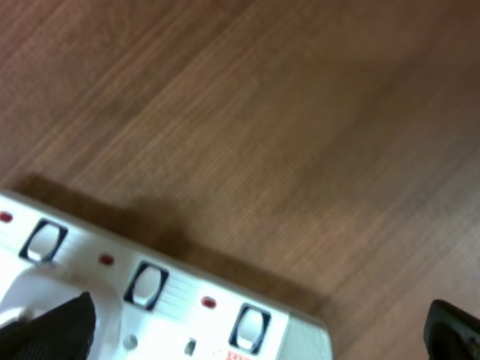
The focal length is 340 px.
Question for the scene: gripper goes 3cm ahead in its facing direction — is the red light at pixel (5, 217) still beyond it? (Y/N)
Y
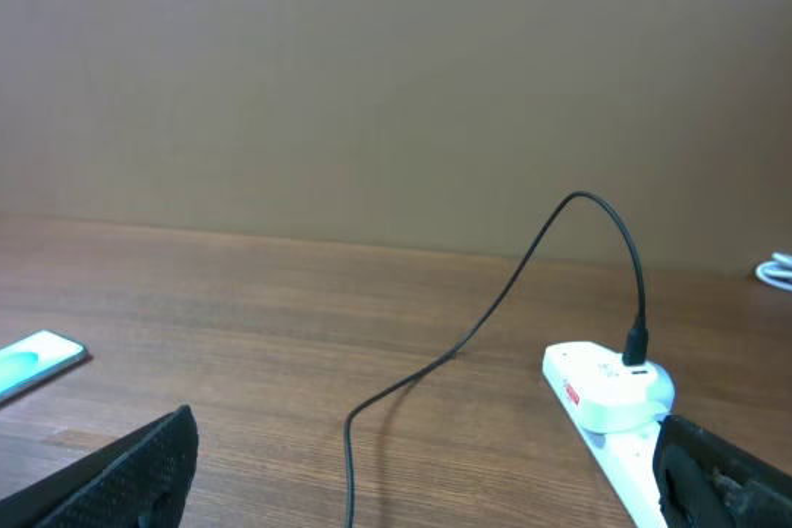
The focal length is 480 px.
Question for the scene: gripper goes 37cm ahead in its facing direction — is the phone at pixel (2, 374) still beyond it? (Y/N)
N
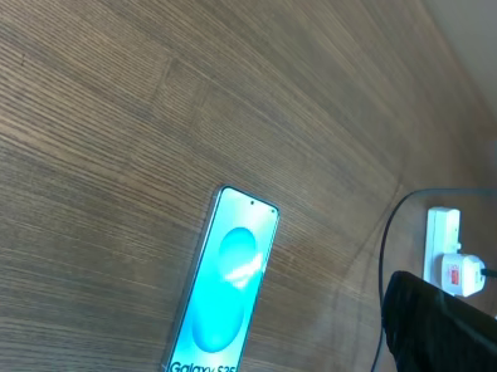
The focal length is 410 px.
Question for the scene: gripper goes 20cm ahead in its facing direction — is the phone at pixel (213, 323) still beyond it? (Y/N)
N
